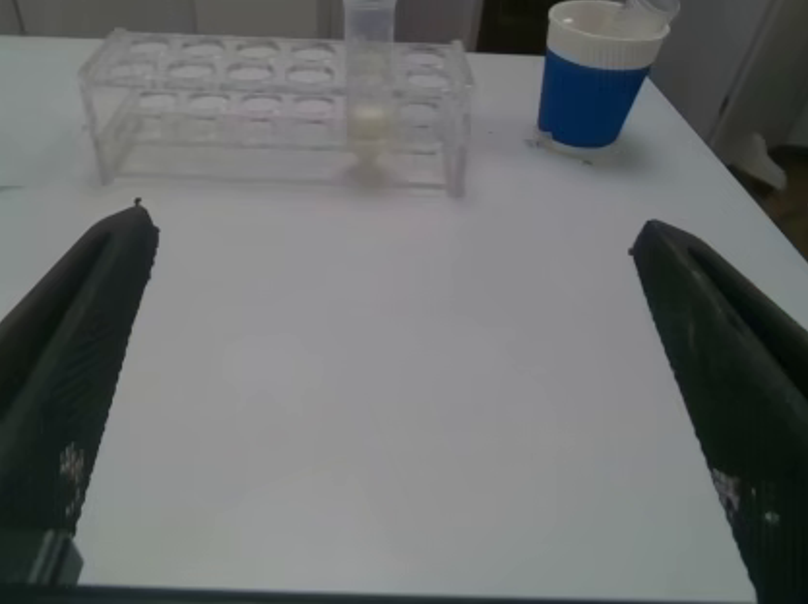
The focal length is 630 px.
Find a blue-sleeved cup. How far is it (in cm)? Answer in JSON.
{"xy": [599, 51], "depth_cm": 40.1}
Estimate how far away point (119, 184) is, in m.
0.413
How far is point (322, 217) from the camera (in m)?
0.390
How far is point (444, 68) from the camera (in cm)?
41.3
